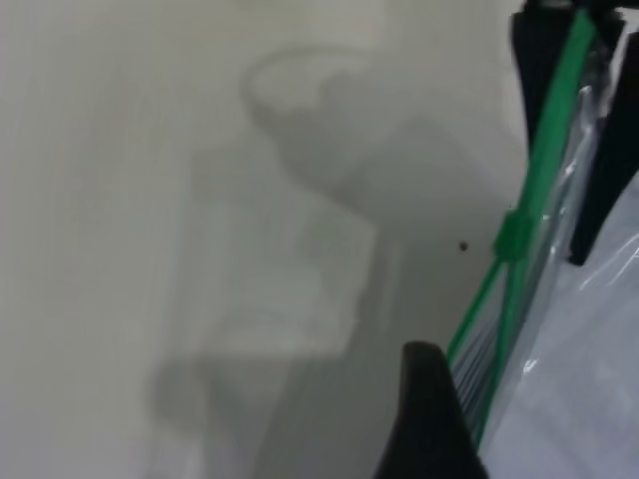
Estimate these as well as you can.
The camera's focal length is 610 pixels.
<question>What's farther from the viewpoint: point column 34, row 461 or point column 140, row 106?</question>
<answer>That would be point column 140, row 106.</answer>
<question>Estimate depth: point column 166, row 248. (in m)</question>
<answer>0.288 meters from the camera.</answer>
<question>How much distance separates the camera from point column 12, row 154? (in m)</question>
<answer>Point column 12, row 154 sits about 0.290 meters away.</answer>
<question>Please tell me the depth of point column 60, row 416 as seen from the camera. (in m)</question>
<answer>Roughly 0.265 meters.</answer>
